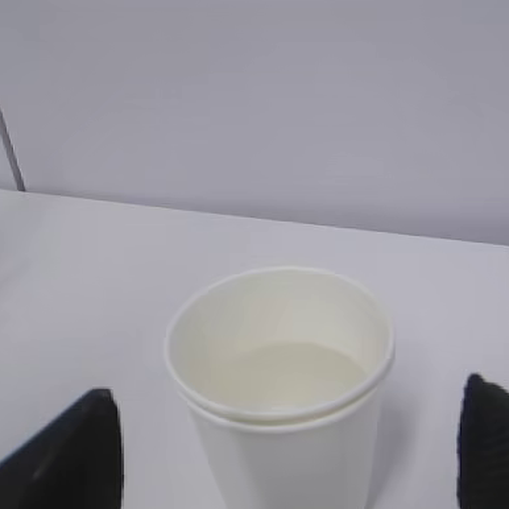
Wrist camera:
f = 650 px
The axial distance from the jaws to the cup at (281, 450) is 5.4cm.
